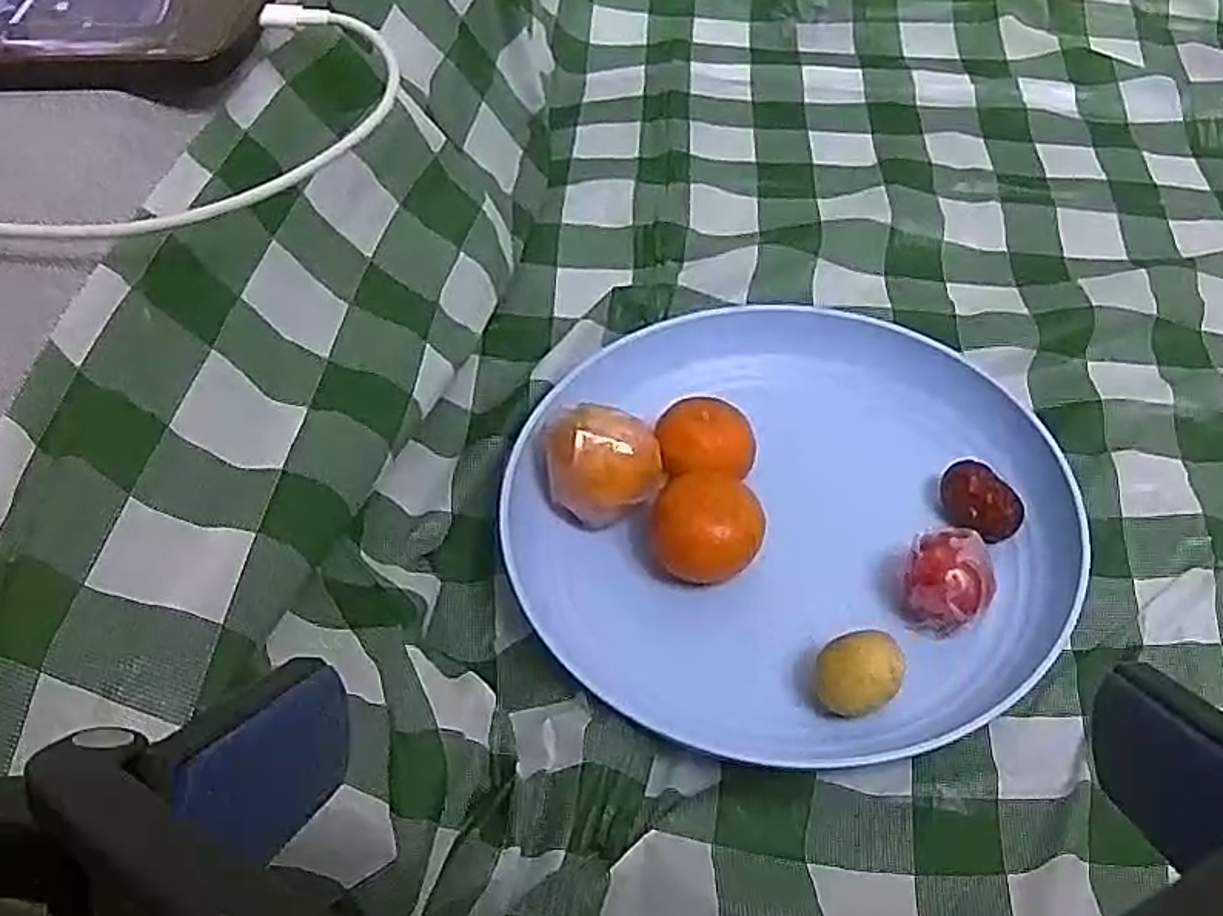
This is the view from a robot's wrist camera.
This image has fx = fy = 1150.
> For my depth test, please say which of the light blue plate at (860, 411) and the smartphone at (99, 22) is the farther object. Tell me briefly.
The light blue plate, by depth.
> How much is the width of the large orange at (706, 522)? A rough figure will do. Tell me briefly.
It measures about 38 millimeters.
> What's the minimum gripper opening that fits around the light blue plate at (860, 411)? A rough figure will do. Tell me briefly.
It's about 200 millimeters across.
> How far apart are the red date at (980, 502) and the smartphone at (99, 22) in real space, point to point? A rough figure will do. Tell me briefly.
They're about 344 millimeters apart.
